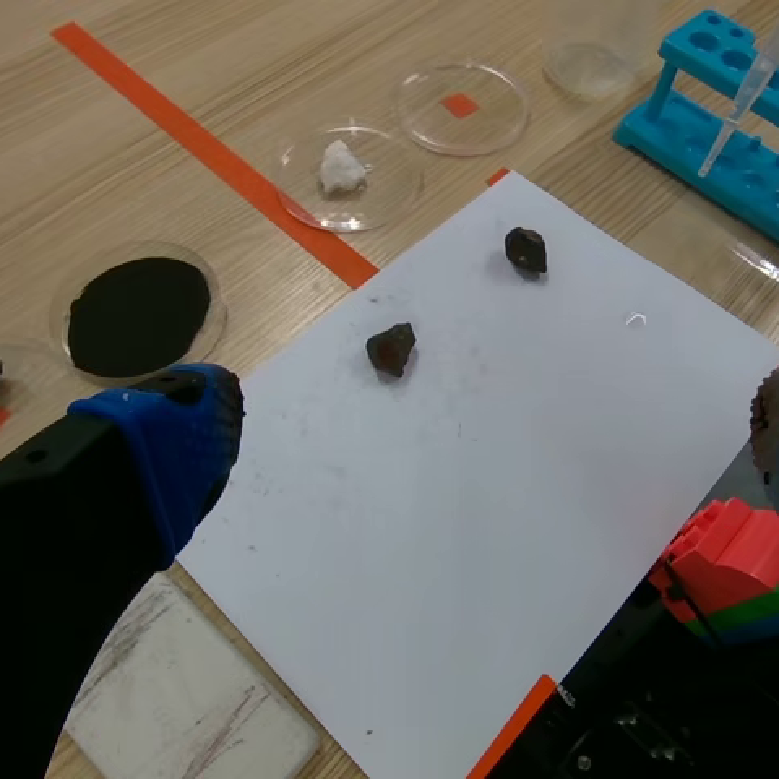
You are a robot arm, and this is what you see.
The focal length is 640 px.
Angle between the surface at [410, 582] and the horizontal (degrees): 0
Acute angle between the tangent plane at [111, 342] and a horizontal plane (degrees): 1
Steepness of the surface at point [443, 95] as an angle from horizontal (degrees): 0
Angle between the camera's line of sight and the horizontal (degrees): 61
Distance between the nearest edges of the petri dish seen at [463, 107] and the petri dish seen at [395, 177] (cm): 1.1
